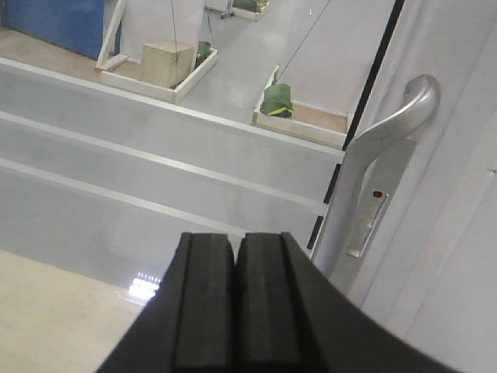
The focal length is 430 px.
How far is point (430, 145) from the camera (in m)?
0.408
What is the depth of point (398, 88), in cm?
38.5
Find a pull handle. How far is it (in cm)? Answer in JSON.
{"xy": [422, 95], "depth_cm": 35.9}
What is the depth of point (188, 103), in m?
0.486
